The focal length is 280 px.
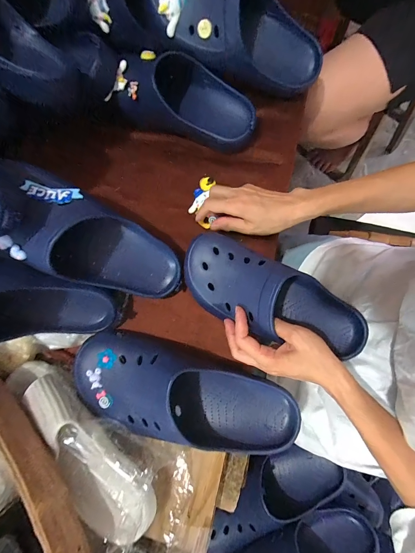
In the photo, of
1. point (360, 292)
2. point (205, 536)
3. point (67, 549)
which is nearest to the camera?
point (67, 549)

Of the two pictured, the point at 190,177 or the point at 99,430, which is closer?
the point at 99,430

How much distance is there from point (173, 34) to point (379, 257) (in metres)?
0.493

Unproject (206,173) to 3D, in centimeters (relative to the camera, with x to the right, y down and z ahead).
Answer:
(-0.2, -17.7, 47.3)

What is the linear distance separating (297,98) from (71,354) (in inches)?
22.31

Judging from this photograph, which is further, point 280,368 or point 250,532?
point 250,532

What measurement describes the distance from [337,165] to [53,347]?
3.237 feet

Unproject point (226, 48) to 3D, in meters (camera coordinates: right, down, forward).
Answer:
(0.029, -0.343, 0.414)

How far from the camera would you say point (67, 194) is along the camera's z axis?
328 mm

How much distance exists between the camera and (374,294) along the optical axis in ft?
1.448

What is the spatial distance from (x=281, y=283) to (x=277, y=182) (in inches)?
8.26

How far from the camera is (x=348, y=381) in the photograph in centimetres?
30.1

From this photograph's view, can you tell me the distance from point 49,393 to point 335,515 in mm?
528

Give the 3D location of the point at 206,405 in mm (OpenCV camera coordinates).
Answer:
(-1, 175, 375)

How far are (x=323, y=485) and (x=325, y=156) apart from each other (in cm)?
90.8

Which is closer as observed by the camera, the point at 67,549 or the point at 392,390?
the point at 67,549

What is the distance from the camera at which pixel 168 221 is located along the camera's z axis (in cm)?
46.3

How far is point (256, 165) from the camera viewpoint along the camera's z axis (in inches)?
18.40

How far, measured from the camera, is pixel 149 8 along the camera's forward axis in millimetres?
412

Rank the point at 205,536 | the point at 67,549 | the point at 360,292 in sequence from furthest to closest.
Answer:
1. the point at 360,292
2. the point at 205,536
3. the point at 67,549

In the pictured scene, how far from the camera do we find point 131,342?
378mm

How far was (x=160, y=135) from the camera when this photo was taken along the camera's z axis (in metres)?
0.486

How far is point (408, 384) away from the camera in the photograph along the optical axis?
0.291 meters
